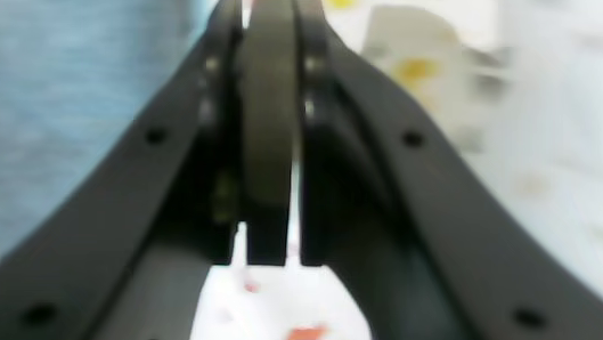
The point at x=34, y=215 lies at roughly 11.1 inches from the camera.
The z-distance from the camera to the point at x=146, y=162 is 3.1 inches.
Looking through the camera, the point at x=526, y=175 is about 7.5 inches away.
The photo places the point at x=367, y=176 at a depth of 3.3 inches.
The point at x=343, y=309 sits 9.4 inches from the camera.
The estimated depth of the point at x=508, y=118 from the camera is 7.3 inches.
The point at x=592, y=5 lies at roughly 6.4 inches from the camera.
